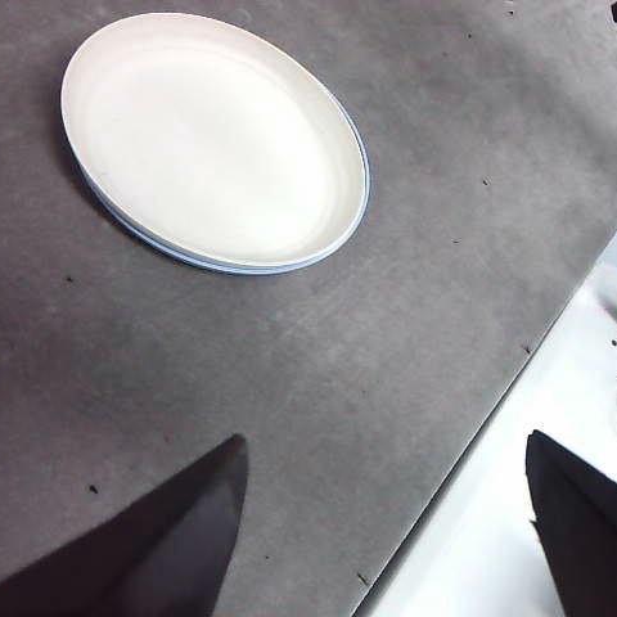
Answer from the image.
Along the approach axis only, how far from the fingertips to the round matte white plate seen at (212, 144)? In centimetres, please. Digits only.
32.9
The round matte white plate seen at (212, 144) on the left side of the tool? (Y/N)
Y
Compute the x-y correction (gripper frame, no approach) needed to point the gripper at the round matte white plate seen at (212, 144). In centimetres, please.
left 12.7, up 3.5
